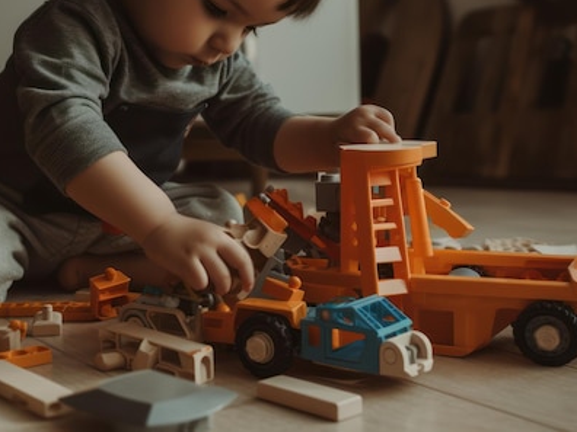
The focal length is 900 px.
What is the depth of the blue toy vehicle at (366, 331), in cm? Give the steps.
Opposite edges: (300, 331), (431, 345)
Physical size ~ 8.5 cm
Size in the image = sqrt((431 - 300)**2 + (345 - 331)**2) = 132 px
Distance = focal length * physical size / size in the image = 900 * 8.5 / 132 = 58.0 cm
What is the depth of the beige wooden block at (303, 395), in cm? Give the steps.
Opposite edges: (257, 384), (362, 412)
Physical size ~ 6.5 cm
Size in the image = sqrt((362 - 257)**2 + (412 - 384)**2) = 109 px
Distance = focal length * physical size / size in the image = 900 * 6.5 / 109 = 53.7 cm
